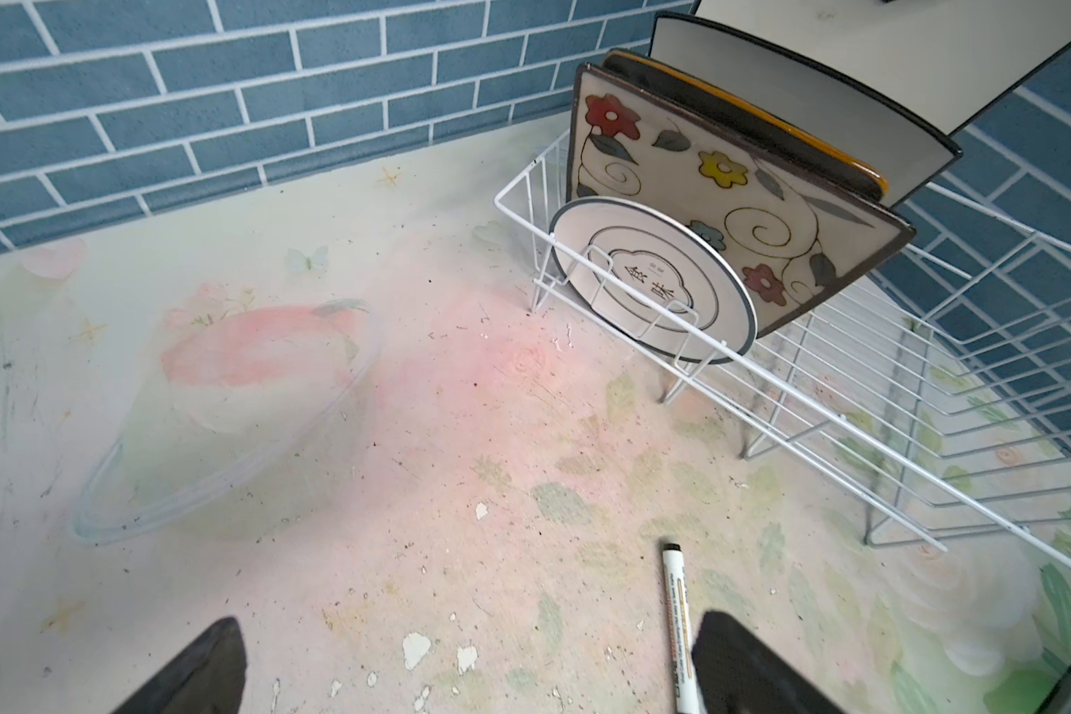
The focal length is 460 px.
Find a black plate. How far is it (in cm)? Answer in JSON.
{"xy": [754, 125], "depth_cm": 28.4}
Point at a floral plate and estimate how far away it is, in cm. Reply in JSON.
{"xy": [718, 203], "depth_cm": 32.6}
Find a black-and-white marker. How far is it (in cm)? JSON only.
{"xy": [679, 630], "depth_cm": 32.9}
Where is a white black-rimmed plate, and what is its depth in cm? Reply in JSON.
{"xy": [775, 82], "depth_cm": 31.5}
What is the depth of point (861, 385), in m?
0.454
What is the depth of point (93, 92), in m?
0.401
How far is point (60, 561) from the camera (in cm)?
31.9
